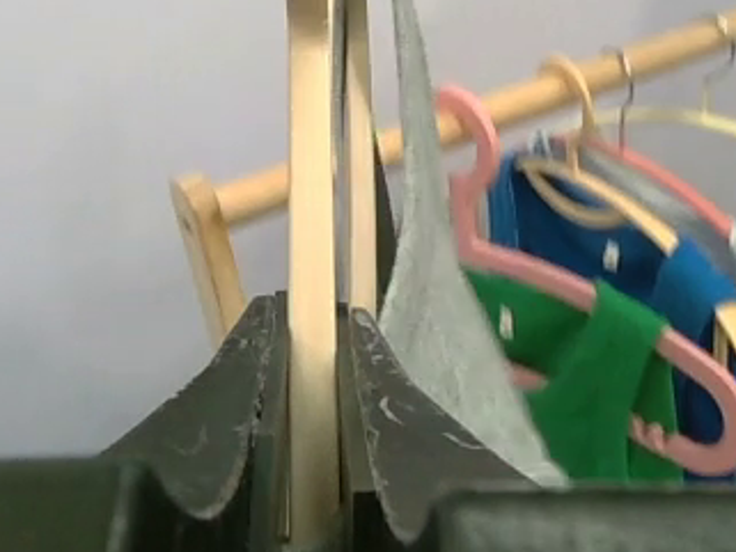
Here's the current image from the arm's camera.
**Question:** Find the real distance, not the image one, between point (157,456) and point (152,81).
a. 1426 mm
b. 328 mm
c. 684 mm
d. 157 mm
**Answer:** c.

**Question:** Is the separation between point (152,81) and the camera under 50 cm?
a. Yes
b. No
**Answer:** b.

